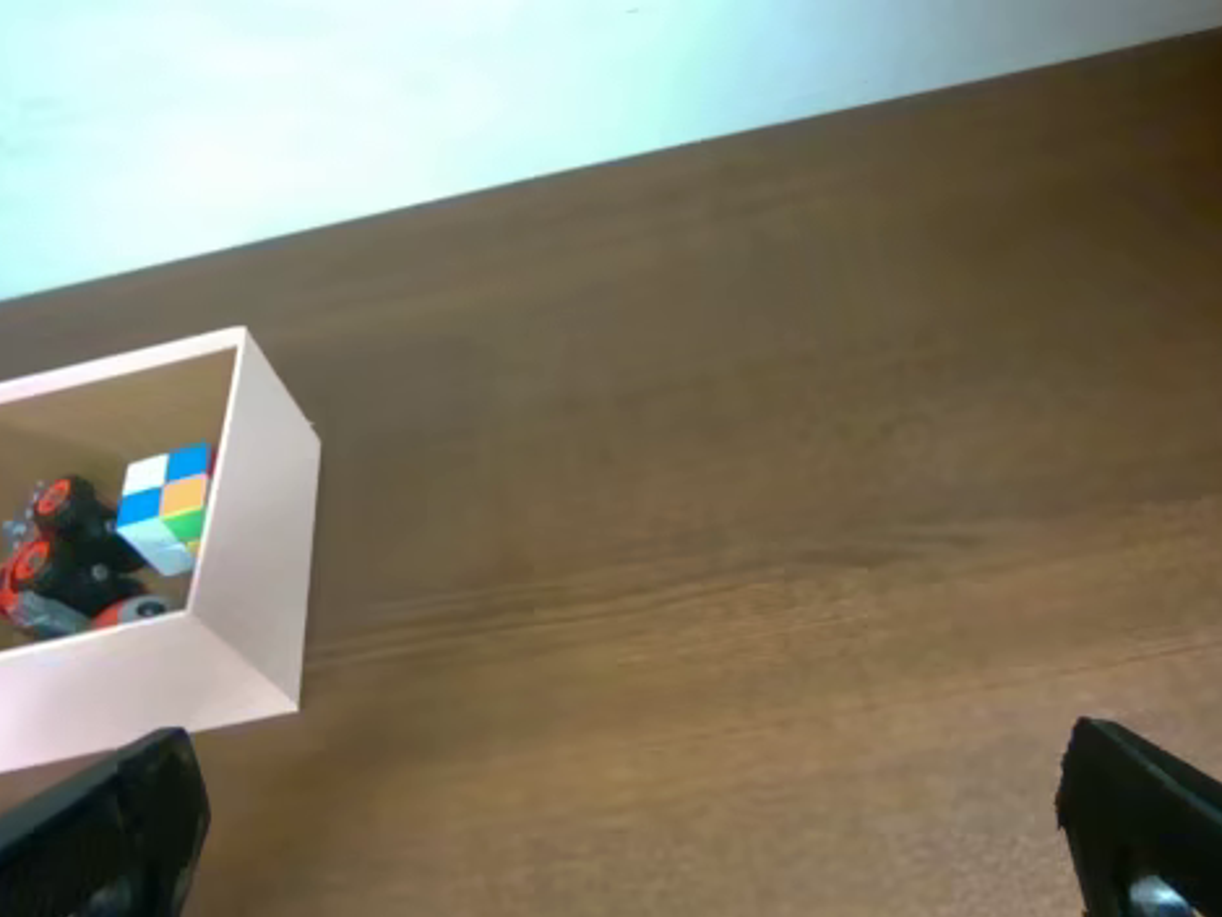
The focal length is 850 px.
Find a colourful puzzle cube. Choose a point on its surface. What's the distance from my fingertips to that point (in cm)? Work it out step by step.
Where the fingertips would meet: pixel (608, 776), depth: about 9.5 cm
Colourful puzzle cube: pixel (162, 496), depth: about 46.7 cm
Forward = object depth - fingertip depth = 46.7 - 9.5 = 37.2 cm
Right of the fingertips: about -24.8 cm
Down from the fingertips: about -1.8 cm
Distance = sqrt(forward^2 + right^2 + down^2) = sqrt(37.2^2 + (-24.8)^2 + (-1.8)^2) = 44.7 cm
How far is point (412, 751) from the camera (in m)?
0.407
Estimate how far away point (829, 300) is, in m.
0.556
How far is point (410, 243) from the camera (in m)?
0.676
